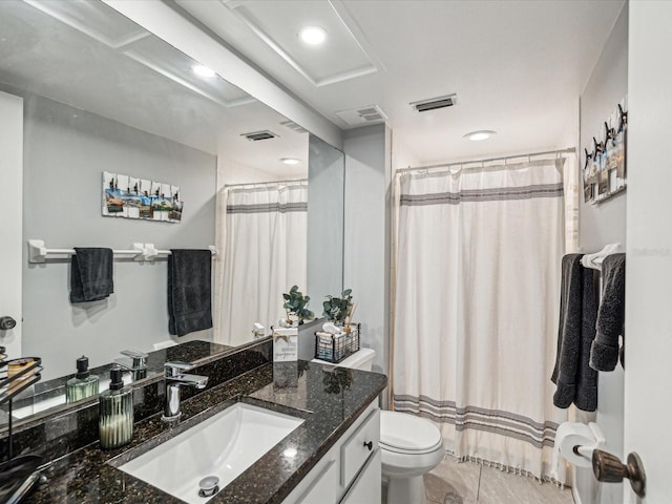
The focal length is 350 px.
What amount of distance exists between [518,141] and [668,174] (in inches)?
100

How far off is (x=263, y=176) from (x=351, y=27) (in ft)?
2.64

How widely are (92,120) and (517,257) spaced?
2281 mm

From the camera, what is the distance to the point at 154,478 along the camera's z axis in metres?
0.95

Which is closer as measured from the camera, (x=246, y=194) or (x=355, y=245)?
(x=246, y=194)

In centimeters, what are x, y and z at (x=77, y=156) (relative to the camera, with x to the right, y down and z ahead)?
(-77, -28, 103)

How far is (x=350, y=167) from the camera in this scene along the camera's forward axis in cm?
252

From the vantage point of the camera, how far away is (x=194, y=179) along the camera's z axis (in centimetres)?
140

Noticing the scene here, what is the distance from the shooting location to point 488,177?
2.31 m

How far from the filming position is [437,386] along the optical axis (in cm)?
242

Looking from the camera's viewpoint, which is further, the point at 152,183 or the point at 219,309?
the point at 219,309

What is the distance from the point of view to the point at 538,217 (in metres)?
2.19

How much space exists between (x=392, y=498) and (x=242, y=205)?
1.66 m

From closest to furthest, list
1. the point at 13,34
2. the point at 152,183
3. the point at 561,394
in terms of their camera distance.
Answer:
the point at 13,34 < the point at 152,183 < the point at 561,394

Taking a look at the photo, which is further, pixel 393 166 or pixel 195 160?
pixel 393 166

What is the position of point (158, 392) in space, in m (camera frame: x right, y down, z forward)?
(-0.60, 0.48, 1.18)

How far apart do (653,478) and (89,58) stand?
166cm

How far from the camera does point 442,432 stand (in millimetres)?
2422

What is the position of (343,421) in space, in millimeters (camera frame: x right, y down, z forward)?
(25, 548, 1121)

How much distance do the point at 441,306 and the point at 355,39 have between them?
1.72 m

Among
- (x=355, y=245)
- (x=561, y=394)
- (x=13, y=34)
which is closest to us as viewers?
(x=13, y=34)

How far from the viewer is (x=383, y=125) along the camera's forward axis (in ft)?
7.86

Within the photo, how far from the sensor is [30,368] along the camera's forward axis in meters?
0.89
